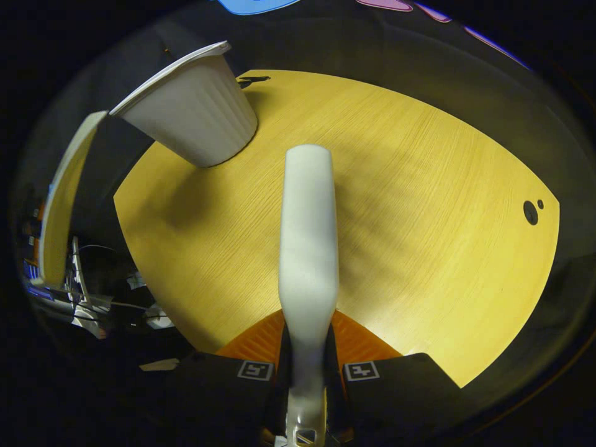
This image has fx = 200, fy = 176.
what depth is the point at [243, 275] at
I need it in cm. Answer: About 26.6 cm.
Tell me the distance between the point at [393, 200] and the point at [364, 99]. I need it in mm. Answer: About 231 mm.
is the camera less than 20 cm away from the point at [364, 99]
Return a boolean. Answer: False
